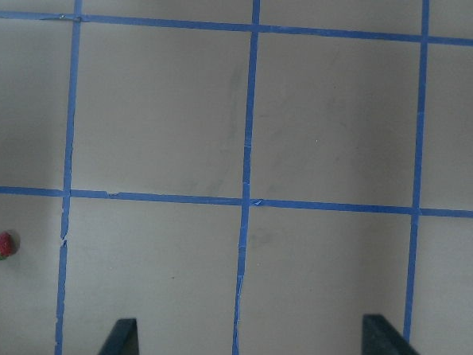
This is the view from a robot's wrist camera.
**Where is the strawberry at (0,246) left-right relative to the gripper fingers, and how far? (in mm)**
Left 299 mm

**How far does the camera sit from the strawberry at (0,246)? (in mm)**
475 mm

